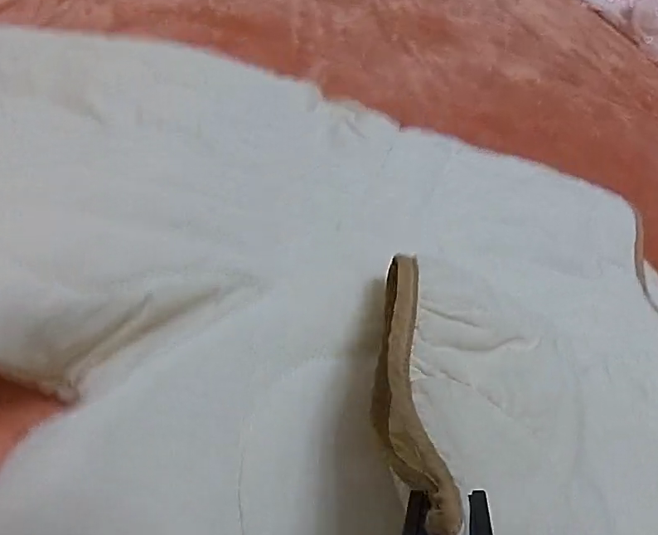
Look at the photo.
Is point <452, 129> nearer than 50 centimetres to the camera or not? yes
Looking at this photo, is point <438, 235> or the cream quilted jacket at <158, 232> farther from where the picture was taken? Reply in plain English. Of point <438, 235> and the cream quilted jacket at <158, 232>, the one with the larger depth is point <438, 235>.
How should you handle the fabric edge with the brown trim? Pinch the trim gently and lift it slowly so the cloth doesn't snag or bunch up.
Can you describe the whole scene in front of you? A cream garment with stitched lines lies spread over a soft, orange-coloured cloth. A brown-trimmed edge of it stands up in a fold near the middle, and your two dark gripper tips are on either side of that trim at the bottom of the view. A bit of pale, patterned material shows in the top right corner.
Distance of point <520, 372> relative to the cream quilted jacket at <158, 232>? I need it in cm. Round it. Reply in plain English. Going straight from the cream quilted jacket at <158, 232> to point <520, 372> covers 15 centimetres.
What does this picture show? A cream-coloured garment with brown edging is spread on an orange cloth surface, with the dark tips of your gripper at the trim.
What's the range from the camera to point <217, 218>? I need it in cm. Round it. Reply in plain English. The distance between the lens and point <217, 218> is 19 centimetres.
